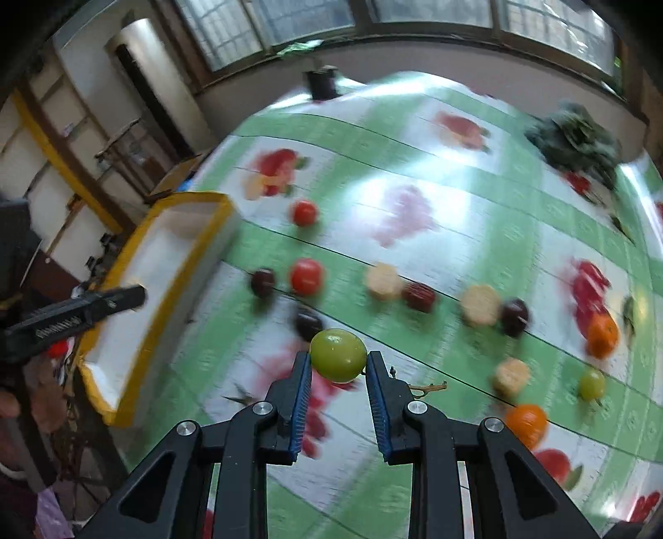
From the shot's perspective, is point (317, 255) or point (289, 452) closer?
point (289, 452)

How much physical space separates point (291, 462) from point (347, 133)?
0.364m

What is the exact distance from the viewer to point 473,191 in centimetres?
24.0

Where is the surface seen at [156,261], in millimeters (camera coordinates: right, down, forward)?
(-260, -49, 308)

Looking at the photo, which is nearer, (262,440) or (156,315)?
(262,440)

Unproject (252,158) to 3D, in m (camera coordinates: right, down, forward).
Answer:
(-0.120, -0.201, 0.325)

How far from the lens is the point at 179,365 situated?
226mm

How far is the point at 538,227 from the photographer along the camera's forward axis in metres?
0.198

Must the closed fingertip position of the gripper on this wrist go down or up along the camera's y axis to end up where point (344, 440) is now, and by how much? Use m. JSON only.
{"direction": "down", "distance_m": 0.067}

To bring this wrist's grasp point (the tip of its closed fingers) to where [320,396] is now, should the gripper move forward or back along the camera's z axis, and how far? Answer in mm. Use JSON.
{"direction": "forward", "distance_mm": 52}

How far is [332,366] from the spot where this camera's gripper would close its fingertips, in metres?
0.016

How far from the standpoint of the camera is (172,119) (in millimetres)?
1163

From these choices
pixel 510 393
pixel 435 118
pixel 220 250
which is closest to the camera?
pixel 510 393

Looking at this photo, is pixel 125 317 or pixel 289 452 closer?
pixel 289 452

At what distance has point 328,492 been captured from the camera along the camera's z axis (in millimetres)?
142

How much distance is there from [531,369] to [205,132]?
211.5 cm

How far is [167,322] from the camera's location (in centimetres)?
21.7

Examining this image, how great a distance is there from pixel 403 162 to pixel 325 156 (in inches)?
3.96

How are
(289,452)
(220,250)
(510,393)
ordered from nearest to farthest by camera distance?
1. (289,452)
2. (510,393)
3. (220,250)

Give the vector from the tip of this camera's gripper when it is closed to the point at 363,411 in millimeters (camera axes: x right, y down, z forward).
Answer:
(20, 47, 39)

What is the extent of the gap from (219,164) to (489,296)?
1.338 ft

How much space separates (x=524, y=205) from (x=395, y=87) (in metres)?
0.290

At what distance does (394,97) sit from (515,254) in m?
0.309

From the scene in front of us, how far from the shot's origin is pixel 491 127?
0.920 ft

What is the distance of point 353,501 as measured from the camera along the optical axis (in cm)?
13.6

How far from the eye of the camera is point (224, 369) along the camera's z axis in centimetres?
21.2

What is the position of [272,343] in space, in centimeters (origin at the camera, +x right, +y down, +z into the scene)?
(-5.2, 4.2, 21.3)
